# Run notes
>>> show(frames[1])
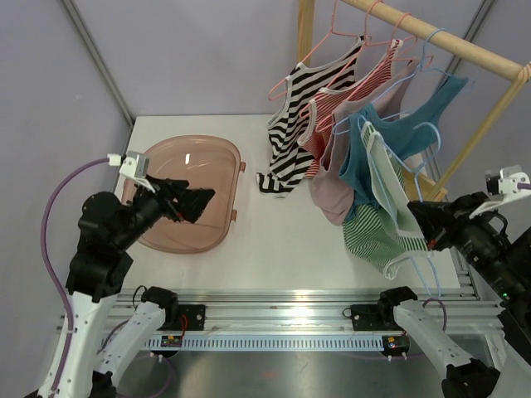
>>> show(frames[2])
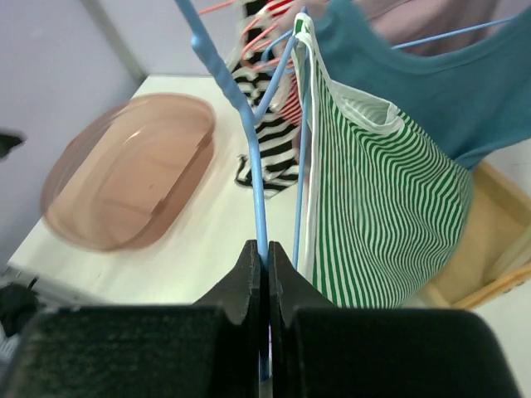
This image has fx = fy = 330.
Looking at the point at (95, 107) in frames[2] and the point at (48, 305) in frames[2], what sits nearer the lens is the point at (48, 305) in frames[2].
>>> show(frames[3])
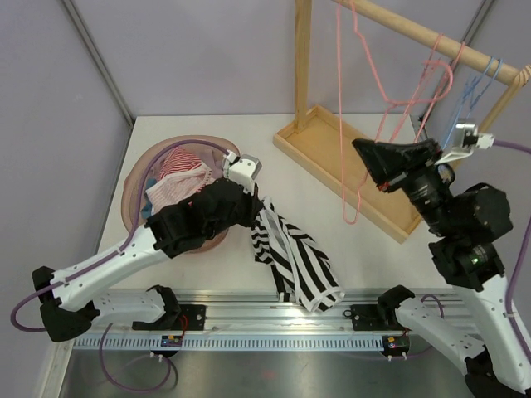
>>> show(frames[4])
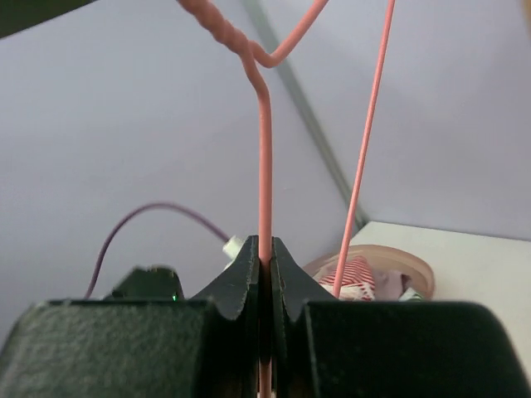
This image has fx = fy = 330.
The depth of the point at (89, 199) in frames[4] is seventy-five centimetres.
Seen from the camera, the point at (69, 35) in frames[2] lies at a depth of eighty-seven centimetres.
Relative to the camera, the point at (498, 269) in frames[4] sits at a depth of seventy centimetres.
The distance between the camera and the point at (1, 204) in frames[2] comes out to seventy-nine centimetres.
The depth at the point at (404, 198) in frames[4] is ninety-four centimetres.
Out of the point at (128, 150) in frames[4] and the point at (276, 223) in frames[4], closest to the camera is the point at (128, 150) in frames[4].
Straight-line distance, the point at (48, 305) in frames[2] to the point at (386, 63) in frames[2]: seventy centimetres.
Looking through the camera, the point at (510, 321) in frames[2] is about forty-nine centimetres away.
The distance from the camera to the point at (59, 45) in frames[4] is seventy centimetres.
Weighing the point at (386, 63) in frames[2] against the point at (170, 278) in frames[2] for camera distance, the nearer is the point at (386, 63) in frames[2].
